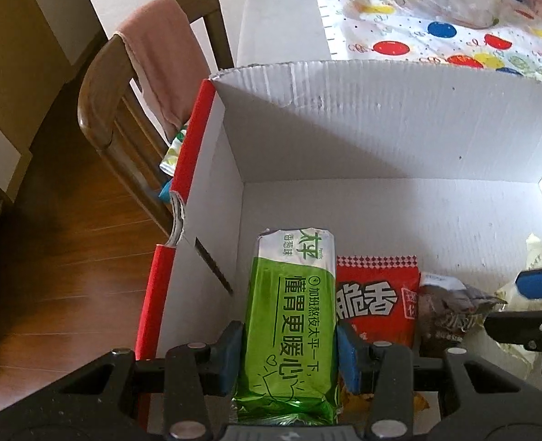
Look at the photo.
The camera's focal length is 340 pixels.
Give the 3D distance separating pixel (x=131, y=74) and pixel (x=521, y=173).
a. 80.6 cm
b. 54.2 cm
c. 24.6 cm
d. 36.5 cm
b

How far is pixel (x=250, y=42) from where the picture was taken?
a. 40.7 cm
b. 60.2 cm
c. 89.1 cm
a

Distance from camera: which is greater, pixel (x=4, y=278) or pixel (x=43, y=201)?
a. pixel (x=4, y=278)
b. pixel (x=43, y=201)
b

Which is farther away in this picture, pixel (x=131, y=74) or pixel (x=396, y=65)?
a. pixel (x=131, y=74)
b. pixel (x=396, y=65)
a

